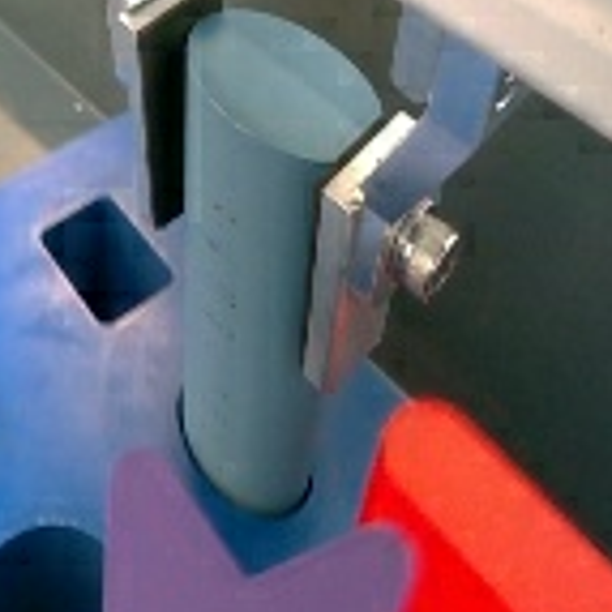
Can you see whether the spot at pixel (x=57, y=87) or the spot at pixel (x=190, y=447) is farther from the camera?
The spot at pixel (x=57, y=87)
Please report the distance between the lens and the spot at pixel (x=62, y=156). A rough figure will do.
About 0.25m
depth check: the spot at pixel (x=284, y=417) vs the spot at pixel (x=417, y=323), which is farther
The spot at pixel (x=417, y=323)
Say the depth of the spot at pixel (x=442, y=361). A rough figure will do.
About 0.26m
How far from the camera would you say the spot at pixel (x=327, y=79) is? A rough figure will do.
About 0.14m
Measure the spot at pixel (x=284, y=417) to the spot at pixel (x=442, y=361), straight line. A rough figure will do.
About 0.12m
